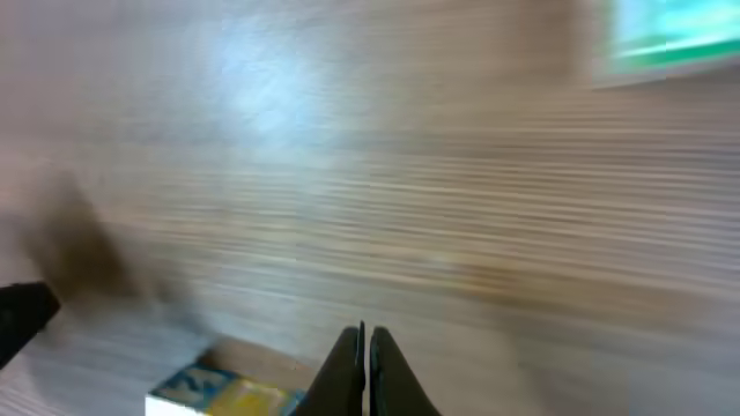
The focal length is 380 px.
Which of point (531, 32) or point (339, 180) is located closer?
point (531, 32)

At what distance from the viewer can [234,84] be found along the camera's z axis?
16.5 centimetres

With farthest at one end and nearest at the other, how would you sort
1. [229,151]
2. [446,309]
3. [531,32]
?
[229,151] > [446,309] > [531,32]

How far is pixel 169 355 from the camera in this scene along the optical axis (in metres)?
0.199

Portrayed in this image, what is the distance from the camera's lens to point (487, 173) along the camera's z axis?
0.137 m

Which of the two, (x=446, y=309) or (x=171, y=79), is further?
(x=171, y=79)

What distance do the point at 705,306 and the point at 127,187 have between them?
9.79 inches

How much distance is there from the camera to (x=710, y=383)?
125 millimetres

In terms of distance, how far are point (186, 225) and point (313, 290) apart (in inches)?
2.86

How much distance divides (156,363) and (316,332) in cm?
10.2

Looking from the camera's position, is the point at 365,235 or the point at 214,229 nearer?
the point at 365,235

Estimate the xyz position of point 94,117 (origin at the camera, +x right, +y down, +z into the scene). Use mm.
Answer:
(-141, -46, 193)

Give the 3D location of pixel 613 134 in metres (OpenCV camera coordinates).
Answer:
(0.082, -0.024, 0.123)

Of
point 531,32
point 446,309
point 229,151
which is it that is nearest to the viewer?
point 531,32

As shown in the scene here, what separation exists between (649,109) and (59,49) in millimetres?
266

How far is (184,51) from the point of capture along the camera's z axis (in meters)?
0.170

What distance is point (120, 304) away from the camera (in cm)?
20.5

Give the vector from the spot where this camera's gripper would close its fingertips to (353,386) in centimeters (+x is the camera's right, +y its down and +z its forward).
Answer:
(-0.2, -0.4, -3.0)

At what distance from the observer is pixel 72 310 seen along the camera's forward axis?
21.9 cm

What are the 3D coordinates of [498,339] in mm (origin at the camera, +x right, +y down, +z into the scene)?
(51, 51, 145)

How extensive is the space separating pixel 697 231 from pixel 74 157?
10.99 inches

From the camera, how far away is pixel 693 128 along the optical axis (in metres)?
0.117

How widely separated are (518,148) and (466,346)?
0.260ft

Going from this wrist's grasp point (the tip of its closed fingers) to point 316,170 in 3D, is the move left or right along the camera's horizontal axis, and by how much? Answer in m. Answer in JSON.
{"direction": "left", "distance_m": 0.021}

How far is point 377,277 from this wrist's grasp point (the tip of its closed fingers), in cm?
6.2

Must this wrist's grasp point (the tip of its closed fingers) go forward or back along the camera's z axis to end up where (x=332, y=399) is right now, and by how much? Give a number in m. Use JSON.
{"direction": "back", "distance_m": 0.035}

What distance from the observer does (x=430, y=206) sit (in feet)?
0.478
